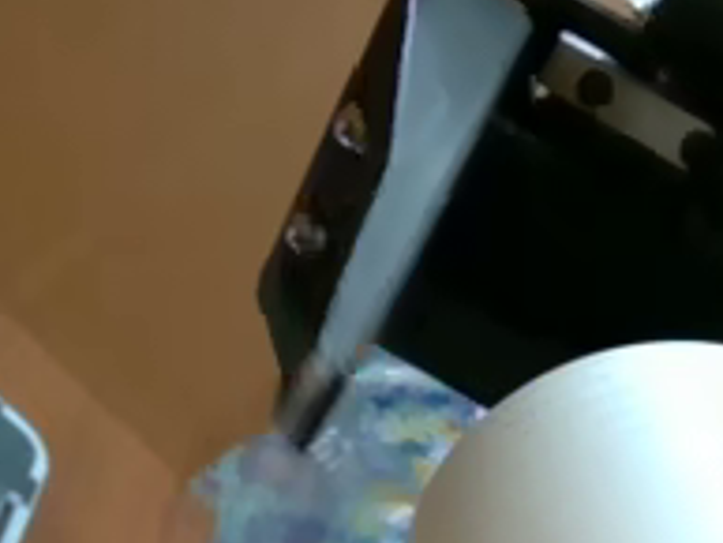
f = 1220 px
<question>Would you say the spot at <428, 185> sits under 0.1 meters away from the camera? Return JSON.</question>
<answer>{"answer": false}</answer>
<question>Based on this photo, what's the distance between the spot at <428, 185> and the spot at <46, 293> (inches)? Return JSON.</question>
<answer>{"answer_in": 34}</answer>
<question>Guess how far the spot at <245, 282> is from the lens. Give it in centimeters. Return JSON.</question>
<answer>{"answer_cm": 99}</answer>
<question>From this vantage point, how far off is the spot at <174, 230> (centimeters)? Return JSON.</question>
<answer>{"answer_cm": 98}</answer>
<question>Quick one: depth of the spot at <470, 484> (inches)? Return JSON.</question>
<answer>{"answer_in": 4}</answer>
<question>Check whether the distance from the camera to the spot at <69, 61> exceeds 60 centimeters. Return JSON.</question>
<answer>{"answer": true}</answer>
